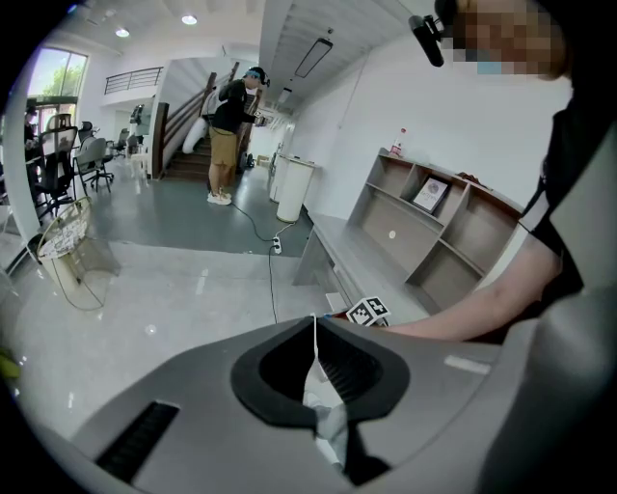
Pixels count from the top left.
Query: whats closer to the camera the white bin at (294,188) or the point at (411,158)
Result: point at (411,158)
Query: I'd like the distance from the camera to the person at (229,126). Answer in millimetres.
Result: 1224
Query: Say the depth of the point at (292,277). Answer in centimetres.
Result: 139.5
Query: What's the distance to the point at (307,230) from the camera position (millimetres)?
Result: 1791
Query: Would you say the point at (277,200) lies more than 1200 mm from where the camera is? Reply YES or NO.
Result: YES
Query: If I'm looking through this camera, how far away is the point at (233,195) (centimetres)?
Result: 203.9
